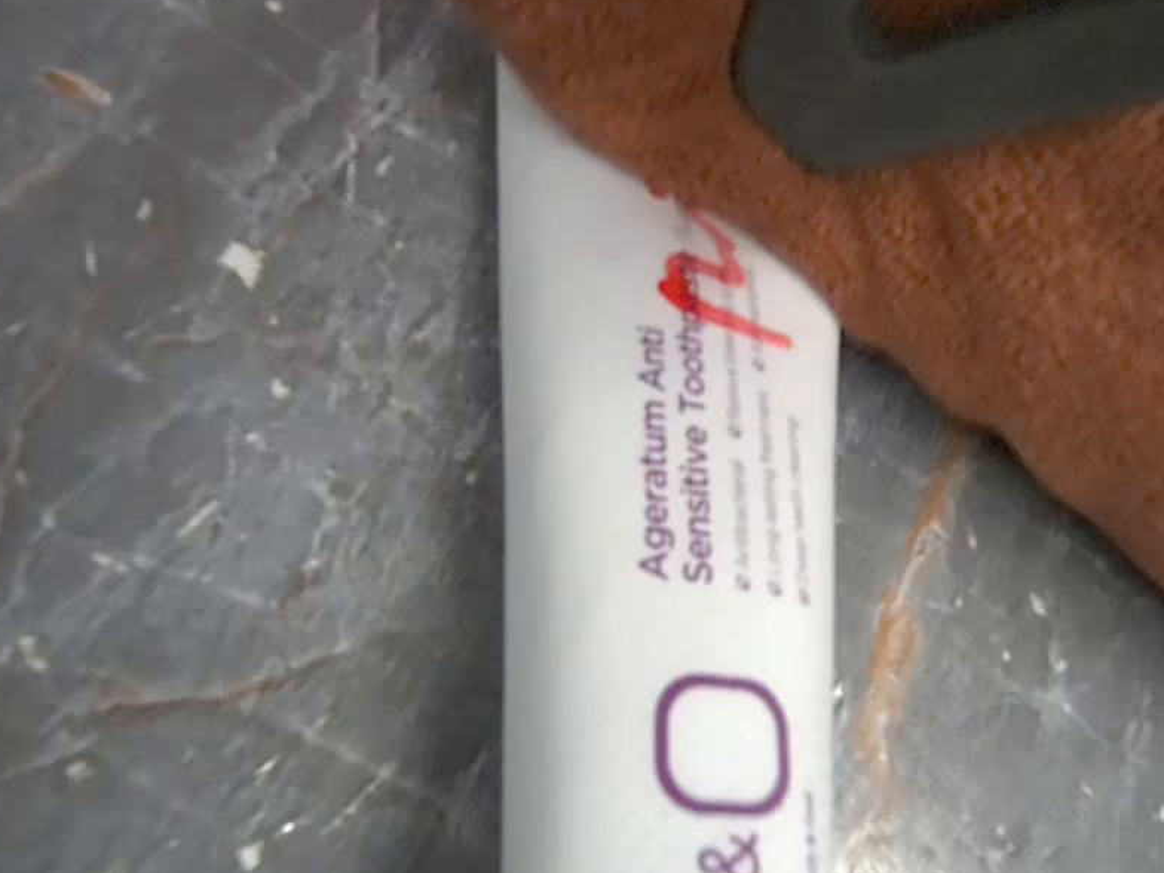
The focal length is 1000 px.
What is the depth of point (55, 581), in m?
0.097
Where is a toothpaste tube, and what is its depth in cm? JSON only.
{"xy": [668, 342], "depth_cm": 10.2}
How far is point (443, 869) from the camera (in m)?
0.103
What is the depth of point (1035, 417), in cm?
12.1
